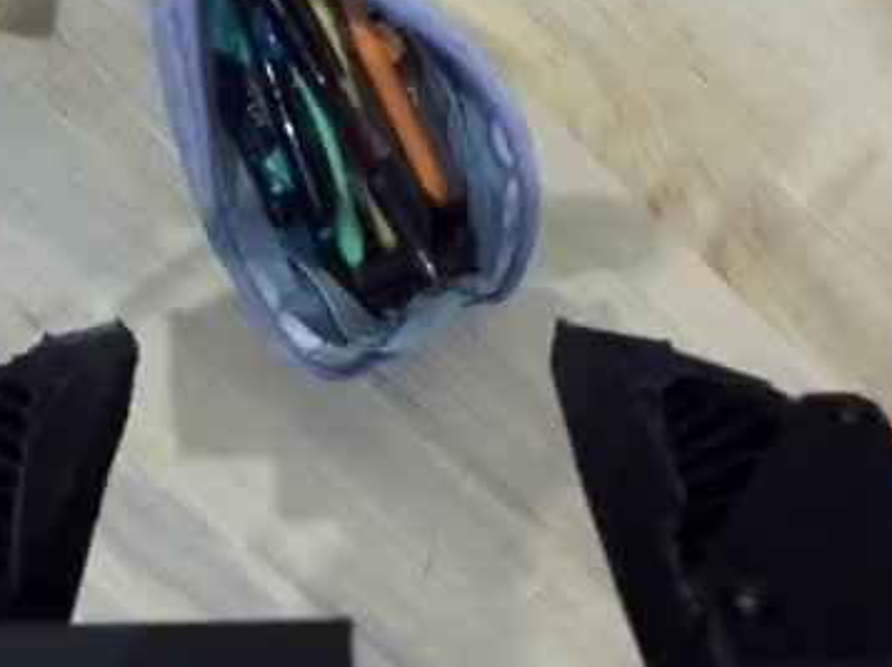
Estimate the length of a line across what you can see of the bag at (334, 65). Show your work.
Real size ≈ 9.5 cm
Endpoints: (178, 146), (440, 12)
Apparent size = sqrt((440 - 178)^2 + (146 - 12)^2) = 294 px
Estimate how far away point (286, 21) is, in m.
0.342
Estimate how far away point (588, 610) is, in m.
0.411
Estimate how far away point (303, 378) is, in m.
0.395
